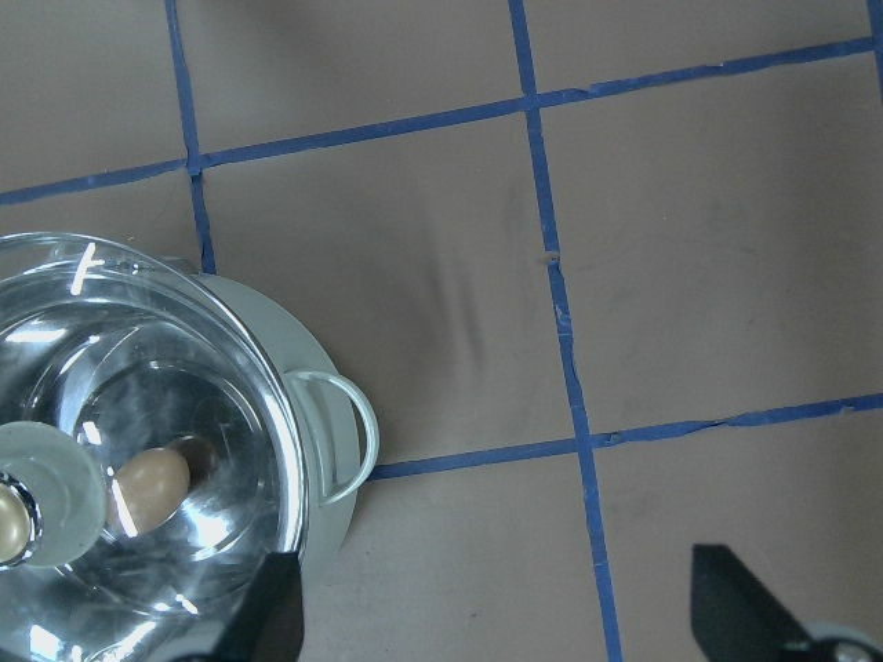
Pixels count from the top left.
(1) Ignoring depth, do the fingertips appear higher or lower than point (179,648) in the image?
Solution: higher
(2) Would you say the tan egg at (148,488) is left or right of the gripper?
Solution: left
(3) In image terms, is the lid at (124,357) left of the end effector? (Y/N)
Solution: Y
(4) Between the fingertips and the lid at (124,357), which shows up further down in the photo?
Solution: the fingertips
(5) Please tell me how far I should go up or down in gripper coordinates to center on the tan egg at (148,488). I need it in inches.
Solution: 2.4 in down
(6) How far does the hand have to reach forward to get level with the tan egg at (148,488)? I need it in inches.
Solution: 8.5 in
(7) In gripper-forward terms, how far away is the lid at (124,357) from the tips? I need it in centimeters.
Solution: 25.0 cm
